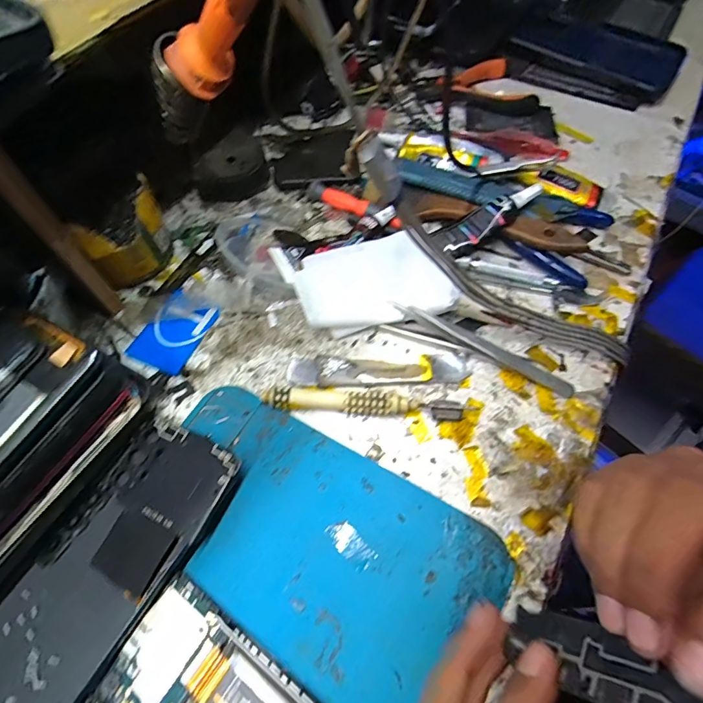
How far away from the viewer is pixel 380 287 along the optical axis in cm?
28.6

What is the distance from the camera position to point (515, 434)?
0.820 ft

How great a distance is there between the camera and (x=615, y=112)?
1.359ft

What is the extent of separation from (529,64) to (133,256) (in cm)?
44.1

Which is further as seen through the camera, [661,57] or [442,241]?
[661,57]

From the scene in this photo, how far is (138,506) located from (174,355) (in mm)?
97

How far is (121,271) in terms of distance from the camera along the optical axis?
11.52 inches

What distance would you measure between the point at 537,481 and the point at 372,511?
0.093 meters

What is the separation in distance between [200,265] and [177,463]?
153 millimetres

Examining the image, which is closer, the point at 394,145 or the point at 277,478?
the point at 277,478

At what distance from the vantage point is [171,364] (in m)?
0.275

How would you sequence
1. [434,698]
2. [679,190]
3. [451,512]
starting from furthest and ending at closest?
1. [679,190]
2. [451,512]
3. [434,698]

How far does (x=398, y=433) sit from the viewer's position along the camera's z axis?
25.2cm

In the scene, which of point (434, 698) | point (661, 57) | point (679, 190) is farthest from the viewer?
point (679, 190)

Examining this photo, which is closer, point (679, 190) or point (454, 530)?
point (454, 530)

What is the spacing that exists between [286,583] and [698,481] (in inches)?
7.08

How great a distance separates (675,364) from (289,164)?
721 mm

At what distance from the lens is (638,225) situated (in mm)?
335

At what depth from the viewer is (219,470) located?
0.737 feet

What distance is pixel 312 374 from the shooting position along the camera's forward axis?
0.271 m

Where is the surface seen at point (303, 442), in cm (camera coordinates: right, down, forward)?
(-2.8, 5.4, 25.0)

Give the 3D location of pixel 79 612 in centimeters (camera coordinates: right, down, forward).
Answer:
(-13.0, 12.4, 20.2)

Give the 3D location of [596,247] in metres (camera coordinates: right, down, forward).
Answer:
(0.189, -0.080, 0.327)
